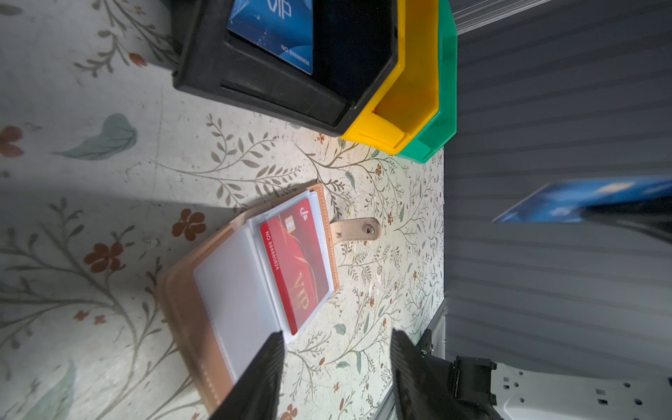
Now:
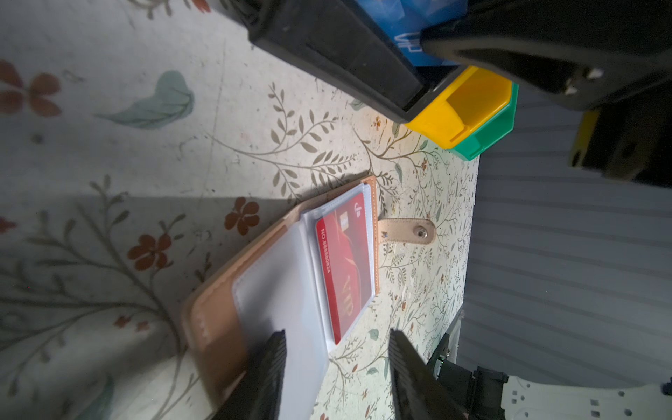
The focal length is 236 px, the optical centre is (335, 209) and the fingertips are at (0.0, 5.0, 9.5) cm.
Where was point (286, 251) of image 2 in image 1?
[233, 253]
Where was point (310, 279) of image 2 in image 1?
[261, 277]
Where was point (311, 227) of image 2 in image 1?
[256, 230]
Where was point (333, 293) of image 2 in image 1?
[284, 289]
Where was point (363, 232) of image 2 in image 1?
[312, 233]
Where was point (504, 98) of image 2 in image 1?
[434, 105]
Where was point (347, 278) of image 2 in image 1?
[298, 274]
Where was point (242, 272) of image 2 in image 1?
[191, 271]
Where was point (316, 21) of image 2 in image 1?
[227, 69]
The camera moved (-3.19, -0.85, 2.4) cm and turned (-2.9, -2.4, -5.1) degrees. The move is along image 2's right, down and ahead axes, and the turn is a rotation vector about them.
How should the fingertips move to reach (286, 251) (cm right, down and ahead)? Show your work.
Match in image 1: (233, 253)
Lens distortion: small
Without the rotation = (233, 253) rotated by (2.9, 2.4, 5.1) degrees = (242, 232)
Parallax in x = 242 − 286 = -44 px
Pixels from centre = 242 − 335 = -93 px
Depth = (focal length × move right − pixels from centre × move ahead) ÷ parallax = (236 × (-3.19) − (-93) × 2.4) ÷ (-44) = (-752.84 − (-223.2)) ÷ (-44) = -529.64 ÷ (-44) = 12.0 cm
Right of the camera = (x − centre x) × depth ÷ focal length = (286 − 335) × 12.0 ÷ 236 = -2.5 cm
Down from the camera = (y − centre y) × depth ÷ focal length = (251 − 209) × 12.0 ÷ 236 = 2.1 cm
From the fingertips = (right, down, depth) − fingertips = (-2.5, 2.1, 12.0) − (0.0, 5.0, 9.5) = (-2.5, -2.9, 2.5) cm
Between the fingers? no
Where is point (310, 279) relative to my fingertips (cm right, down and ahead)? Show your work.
Match in image 1: (261, 277)
Lens distortion: small
Without the rotation = (261, 277) rotated by (2.9, 2.4, 5.1) degrees = (267, 257)
Parallax in x = 267 − 310 = -43 px
Pixels from centre = 267 − 335 = -68 px
Depth = (focal length × move right − pixels from centre × move ahead) ÷ parallax = (236 × (-3.19) − (-68) × 2.4) ÷ (-43) = (-752.84 − (-163.2)) ÷ (-43) = -589.64 ÷ (-43) = 13.7 cm
Right of the camera ≈ -1.4 cm
Down from the camera ≈ 3.8 cm
From the fingertips = (right, down, depth) − fingertips = (-1.4, 3.8, 13.7) − (0.0, 5.0, 9.5) = (-1.4, -1.2, 4.2) cm
Between the fingers? no
